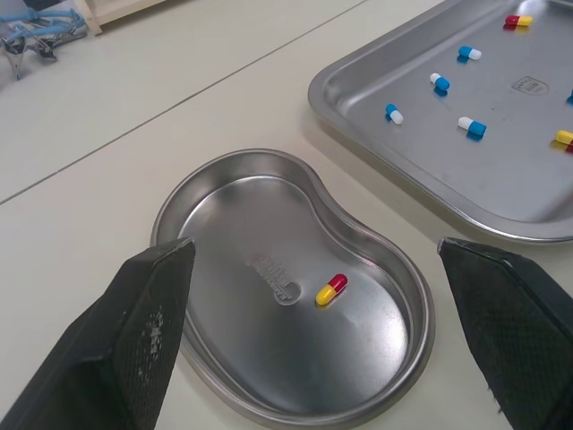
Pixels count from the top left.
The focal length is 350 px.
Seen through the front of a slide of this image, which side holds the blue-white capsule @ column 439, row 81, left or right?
right

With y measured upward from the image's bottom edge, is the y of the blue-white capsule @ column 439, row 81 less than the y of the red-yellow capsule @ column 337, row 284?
no

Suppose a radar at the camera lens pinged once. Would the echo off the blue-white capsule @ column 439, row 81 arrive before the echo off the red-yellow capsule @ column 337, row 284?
no

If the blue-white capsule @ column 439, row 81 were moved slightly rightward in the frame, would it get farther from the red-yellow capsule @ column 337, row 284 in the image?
yes

